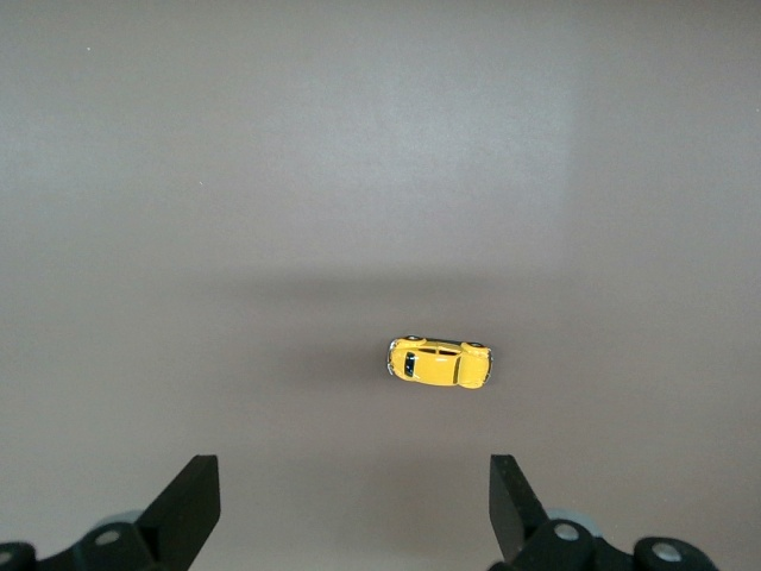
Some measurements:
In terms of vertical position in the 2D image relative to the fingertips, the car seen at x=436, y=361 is further up.
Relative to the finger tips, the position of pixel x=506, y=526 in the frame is lower.
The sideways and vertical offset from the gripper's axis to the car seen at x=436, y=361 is 6.4 cm right and 3.7 cm down.
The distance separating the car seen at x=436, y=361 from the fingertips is 31.6 cm.
